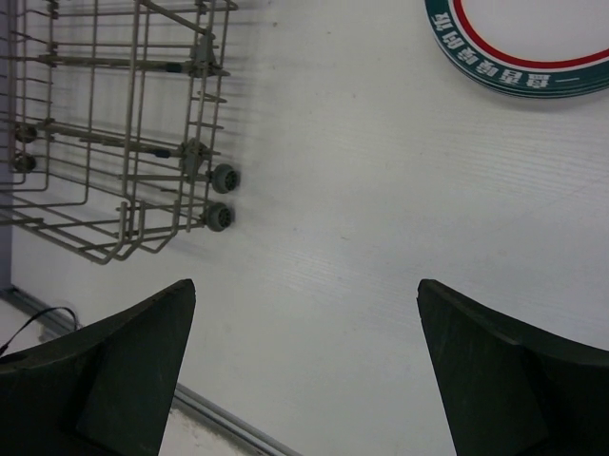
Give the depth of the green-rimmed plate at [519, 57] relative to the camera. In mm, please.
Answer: 298 millimeters
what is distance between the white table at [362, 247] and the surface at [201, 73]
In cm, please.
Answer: 24.2 centimeters
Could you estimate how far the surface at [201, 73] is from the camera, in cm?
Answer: 37.9 centimeters
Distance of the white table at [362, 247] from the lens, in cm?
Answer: 39.0 centimeters
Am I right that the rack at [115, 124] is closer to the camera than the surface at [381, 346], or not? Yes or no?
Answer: no
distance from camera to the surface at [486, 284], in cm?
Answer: 33.6 centimeters
